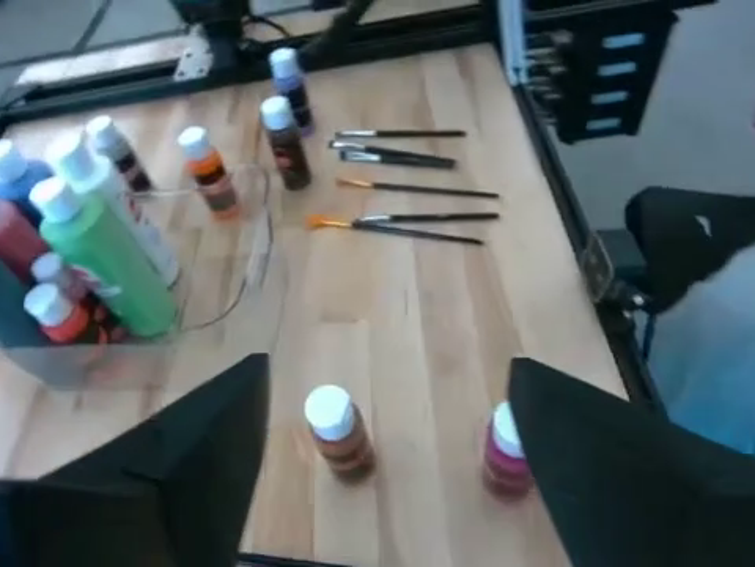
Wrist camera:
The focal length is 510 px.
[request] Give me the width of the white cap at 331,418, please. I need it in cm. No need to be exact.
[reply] Close to 3 centimeters.
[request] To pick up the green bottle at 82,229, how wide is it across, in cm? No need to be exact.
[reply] 5 centimeters wide.
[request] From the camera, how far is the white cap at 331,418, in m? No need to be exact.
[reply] Around 0.29 meters.
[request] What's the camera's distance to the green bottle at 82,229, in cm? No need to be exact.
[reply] It's about 37 centimeters away.
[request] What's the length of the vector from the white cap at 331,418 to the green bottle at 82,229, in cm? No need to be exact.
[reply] About 23 centimeters apart.
